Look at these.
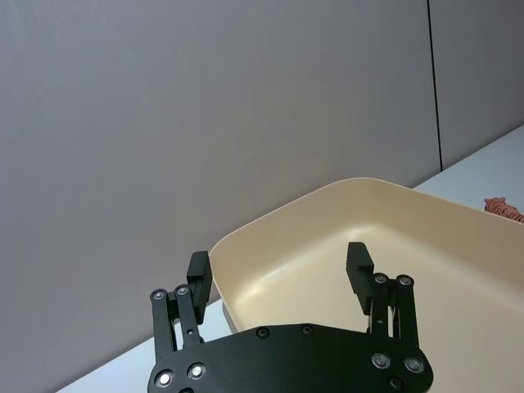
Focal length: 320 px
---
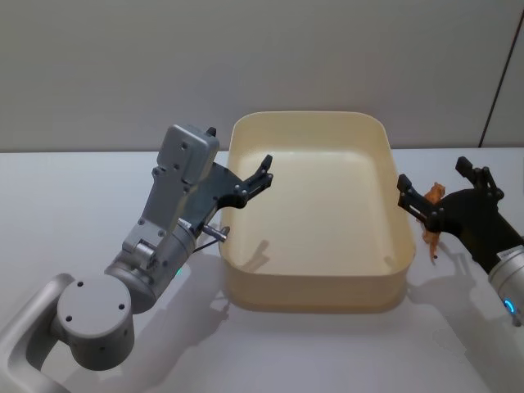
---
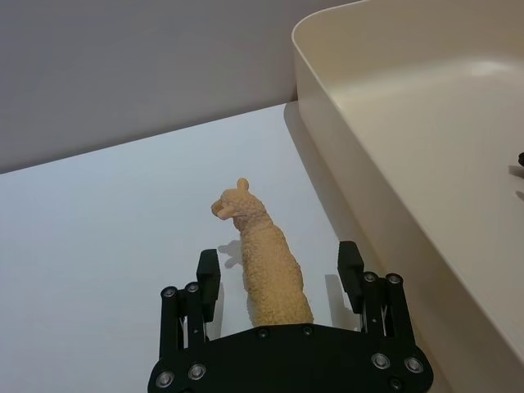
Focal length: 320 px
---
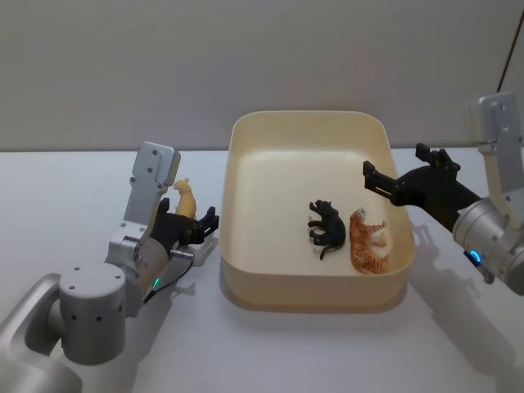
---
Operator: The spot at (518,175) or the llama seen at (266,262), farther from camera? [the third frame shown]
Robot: The spot at (518,175) is more distant.
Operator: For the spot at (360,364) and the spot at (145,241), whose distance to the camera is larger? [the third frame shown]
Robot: The spot at (145,241) is deeper.
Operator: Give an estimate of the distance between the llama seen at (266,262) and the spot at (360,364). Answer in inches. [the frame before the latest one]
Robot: approx 2.6 inches
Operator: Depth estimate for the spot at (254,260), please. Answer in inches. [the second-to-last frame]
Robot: Roughly 6.4 inches from the viewpoint.
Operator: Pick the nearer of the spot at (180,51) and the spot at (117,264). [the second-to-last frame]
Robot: The spot at (117,264), it seems.
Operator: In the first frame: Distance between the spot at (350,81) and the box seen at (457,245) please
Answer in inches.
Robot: My estimate is 9.4 inches.
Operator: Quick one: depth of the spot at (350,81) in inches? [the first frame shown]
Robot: The depth is 16.8 inches.
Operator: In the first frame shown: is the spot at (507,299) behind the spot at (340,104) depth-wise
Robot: Nope
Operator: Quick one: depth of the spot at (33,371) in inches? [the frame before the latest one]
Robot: About 6.9 inches from the camera.
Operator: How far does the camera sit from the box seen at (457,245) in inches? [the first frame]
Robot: Its depth is about 13.2 inches.
